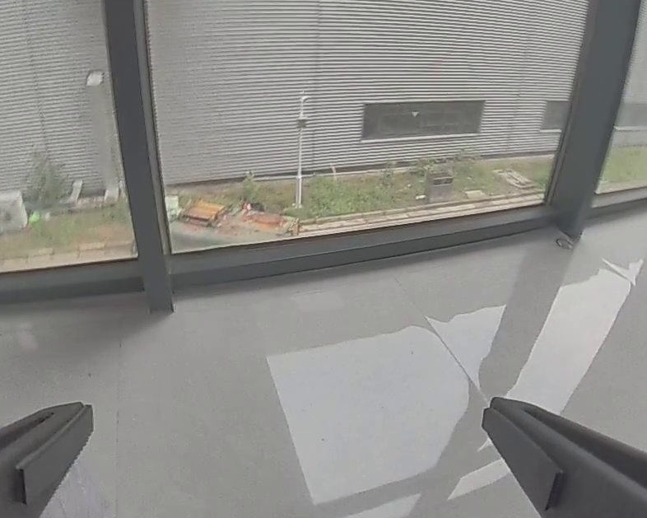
depth check: the spot at pixel (293,190) vs the spot at pixel (20,48), which is farther
the spot at pixel (293,190)
Would you say the spot at pixel (619,162) or the spot at pixel (456,7) is farther from the camera?
the spot at pixel (619,162)
How far does the camera sit from the spot at pixel (588,305)? Round it.
about 122 cm
How far is the spot at pixel (233,256) from where the picture was taken? Round it.
about 120 cm
Please tell me the depth of the spot at pixel (172,44) as seen from the camera. Round it.
about 84 cm
Straight-line distance, the spot at pixel (233,256) to the spot at pixel (456,7)? Round it.
about 92 cm
